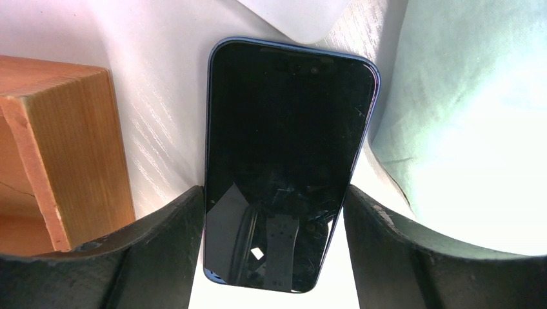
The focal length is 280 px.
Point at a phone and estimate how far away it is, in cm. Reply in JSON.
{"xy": [293, 93], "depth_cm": 11.6}
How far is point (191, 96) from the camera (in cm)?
12.5
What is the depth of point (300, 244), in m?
0.157
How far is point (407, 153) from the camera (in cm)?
11.9
